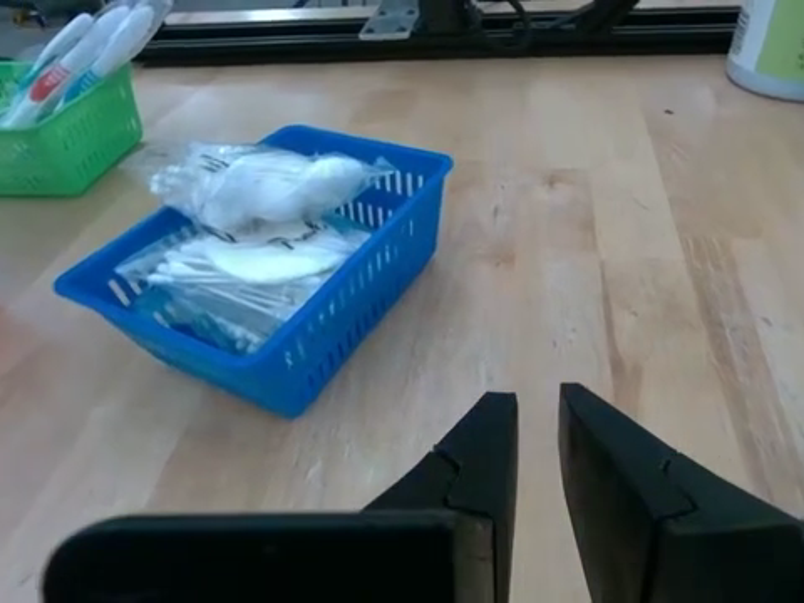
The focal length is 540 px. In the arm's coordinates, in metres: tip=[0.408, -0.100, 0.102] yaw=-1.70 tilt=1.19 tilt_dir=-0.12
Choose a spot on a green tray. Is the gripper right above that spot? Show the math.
Green tray: pixel (46, 159)
Where the gripper would land: (522, 599)
Gap right in the image ≈ -0.298 m
Gap up in the image ≈ 0.255 m
Image right, in the arm's axes = (cos(yaw), sin(yaw)) = (cos(-1.70), sin(-1.70)) = (-0.129, -0.992)
Image up, in the arm's axes = (-sin(yaw), cos(yaw)) = (0.992, -0.129)
Move = gap right × image right + gap up × image up = -0.298 × (-0.129, -0.992) + 0.255 × (0.992, -0.129) = (0.291, 0.263) m
Goal = tip + move = (0.408, -0.100) + (0.291, 0.263) = (0.699, 0.163) m
Length of the move = √(0.291² + 0.263²) = 0.392 m
Lined up (within 0.02 m)? 0.392 ≥ 0.02, so no
